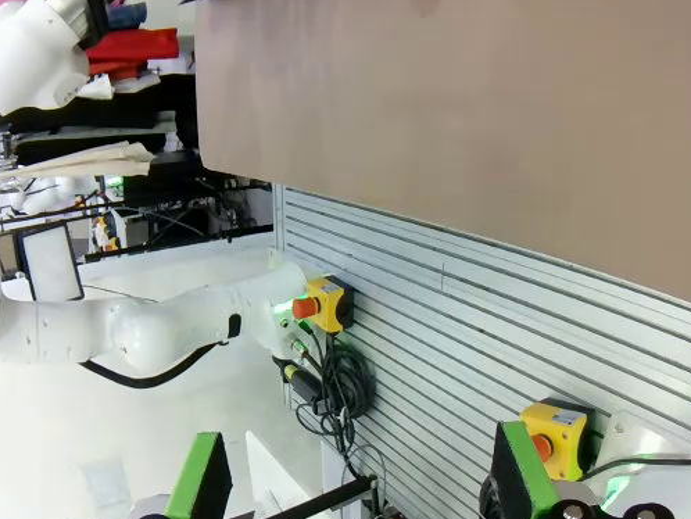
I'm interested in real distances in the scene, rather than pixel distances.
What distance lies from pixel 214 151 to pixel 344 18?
0.497 meters

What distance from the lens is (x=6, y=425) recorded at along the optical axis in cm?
130.5

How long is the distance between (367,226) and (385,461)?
0.450 metres

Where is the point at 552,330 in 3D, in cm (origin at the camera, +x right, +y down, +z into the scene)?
(24.5, 8.2, 55.6)

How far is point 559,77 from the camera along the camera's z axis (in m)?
0.351

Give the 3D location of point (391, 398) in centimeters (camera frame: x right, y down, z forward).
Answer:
(8.2, 24.5, 85.9)

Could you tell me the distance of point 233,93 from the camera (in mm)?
854

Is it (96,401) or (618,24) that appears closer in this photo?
(618,24)

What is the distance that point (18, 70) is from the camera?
0.440 metres

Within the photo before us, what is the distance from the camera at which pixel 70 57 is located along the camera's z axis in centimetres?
47.7

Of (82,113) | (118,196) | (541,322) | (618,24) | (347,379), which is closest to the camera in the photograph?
(618,24)

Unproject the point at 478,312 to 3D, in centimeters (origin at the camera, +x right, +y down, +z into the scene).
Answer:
(17.8, 7.0, 65.6)

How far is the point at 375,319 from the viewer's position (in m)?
0.860

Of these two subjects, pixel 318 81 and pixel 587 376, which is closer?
pixel 587 376

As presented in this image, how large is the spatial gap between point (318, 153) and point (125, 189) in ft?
8.016

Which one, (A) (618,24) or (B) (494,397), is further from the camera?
(B) (494,397)

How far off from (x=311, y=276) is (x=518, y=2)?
73.1 cm

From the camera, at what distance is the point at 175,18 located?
2000 millimetres

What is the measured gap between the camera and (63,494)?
1.433 metres

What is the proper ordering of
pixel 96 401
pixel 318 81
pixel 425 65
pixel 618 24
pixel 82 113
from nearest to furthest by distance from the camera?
pixel 618 24 < pixel 425 65 < pixel 318 81 < pixel 96 401 < pixel 82 113

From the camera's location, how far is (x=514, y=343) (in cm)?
61.1

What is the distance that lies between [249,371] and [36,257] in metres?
0.962

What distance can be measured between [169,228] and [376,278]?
302.1cm
